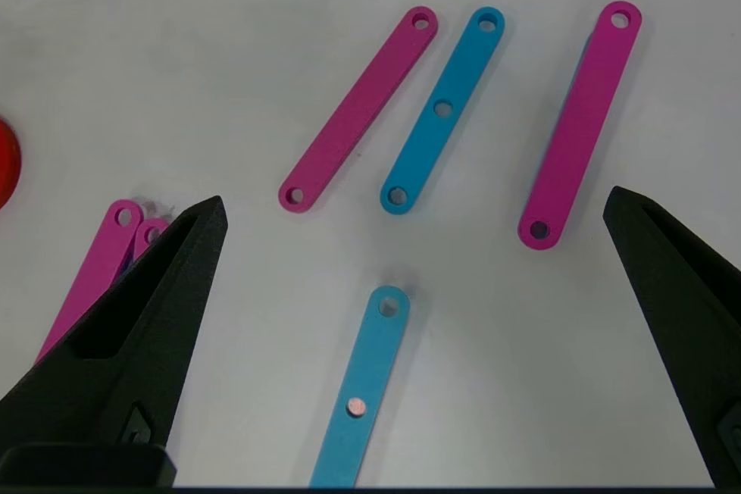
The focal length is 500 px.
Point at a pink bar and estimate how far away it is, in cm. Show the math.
Position in the image: (611, 40)
Edge pixels: (532, 248), (626, 2)
Apparent size = √((626 - 532)² + (248 - 2)²) = 263 px
Actual size ≈ 13.0 cm
Distance from the camera = focal length · actual size / apparent size = 500 · 13.0 / 263 = 24.7 cm
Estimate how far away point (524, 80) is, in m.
0.25
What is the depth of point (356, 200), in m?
0.26
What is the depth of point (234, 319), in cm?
25.4
